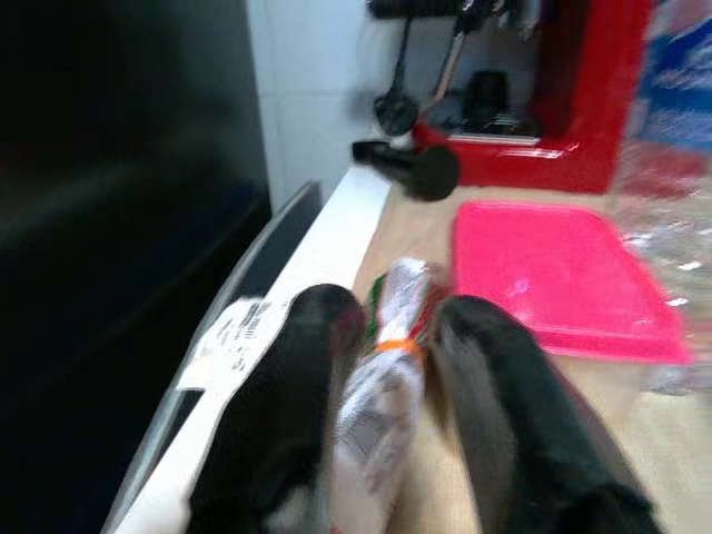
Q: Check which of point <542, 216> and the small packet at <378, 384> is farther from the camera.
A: Between point <542, 216> and the small packet at <378, 384>, the one lying at greater depth is point <542, 216>.
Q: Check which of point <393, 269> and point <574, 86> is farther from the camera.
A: Between point <393, 269> and point <574, 86>, the one lying at greater depth is point <574, 86>.
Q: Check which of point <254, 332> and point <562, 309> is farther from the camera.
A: Between point <254, 332> and point <562, 309>, the one lying at greater depth is point <254, 332>.
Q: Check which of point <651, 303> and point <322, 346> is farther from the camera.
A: Between point <651, 303> and point <322, 346>, the one lying at greater depth is point <651, 303>.
